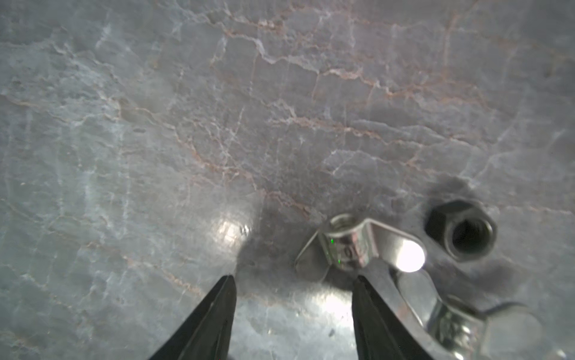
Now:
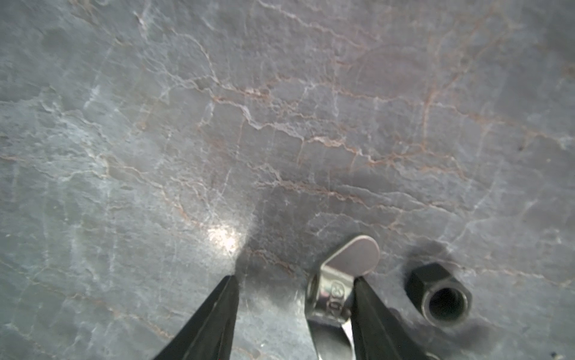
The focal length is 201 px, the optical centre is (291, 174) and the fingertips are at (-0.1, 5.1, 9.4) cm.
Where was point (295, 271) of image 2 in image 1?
[311, 213]
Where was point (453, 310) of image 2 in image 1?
[477, 243]
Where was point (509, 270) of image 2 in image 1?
[535, 207]
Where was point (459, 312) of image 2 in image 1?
[484, 244]
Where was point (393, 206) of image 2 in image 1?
[412, 141]
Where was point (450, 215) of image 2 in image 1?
[472, 149]
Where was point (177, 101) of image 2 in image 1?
[189, 37]
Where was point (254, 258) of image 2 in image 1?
[269, 200]
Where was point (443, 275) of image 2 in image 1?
[467, 206]
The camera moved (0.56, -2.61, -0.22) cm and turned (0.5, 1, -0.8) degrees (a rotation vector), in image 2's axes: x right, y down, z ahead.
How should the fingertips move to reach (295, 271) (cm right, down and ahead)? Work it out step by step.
Same point in image 1: (311, 213)
Lens distortion: small
Without the rotation = (311, 213) rotated by (-0.5, -1, 0.8) degrees = (307, 215)
Shift in y = 215 - 271 = -56 px
Pixels from centre = 215 - 174 = 41 px
Depth = (focal length * move down - pixels from centre * move ahead) / shift = (201 * (-2.61) - 41 * (-0.22)) / (-56) = (-524.61 - (-9.02)) / (-56) = -515.59 / (-56) = 9.2 cm
Right of the camera ≈ 0.2 cm
Down from the camera ≈ 4.2 cm
Offset = (right, down, depth) - fingertips = (0.2, 4.2, 9.2) - (-0.1, 5.1, 9.4) = (0.3, -0.9, -0.2) cm
Between the fingers? yes
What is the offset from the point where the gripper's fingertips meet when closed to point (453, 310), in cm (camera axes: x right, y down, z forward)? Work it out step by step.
Same point in image 1: (477, 243)
Lens distortion: small, but non-square pixels can throw off triangulation
Depth by eye ≈ 8.7 cm
Right of the camera ≈ 7.0 cm
Down from the camera ≈ 5.5 cm
Offset = (right, down, depth) - fingertips = (7.0, 5.5, 8.7) - (-0.1, 5.1, 9.4) = (7.1, 0.4, -0.7) cm
Between the fingers? no
